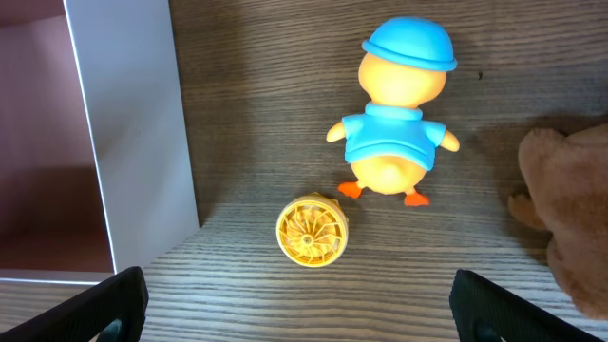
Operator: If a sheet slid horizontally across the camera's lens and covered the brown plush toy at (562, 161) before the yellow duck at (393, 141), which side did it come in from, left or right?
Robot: right
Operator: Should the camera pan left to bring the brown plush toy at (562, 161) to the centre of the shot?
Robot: no
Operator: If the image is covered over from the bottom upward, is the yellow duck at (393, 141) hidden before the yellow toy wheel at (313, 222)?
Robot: no
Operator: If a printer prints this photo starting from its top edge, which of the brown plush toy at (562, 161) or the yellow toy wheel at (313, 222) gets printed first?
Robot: the brown plush toy
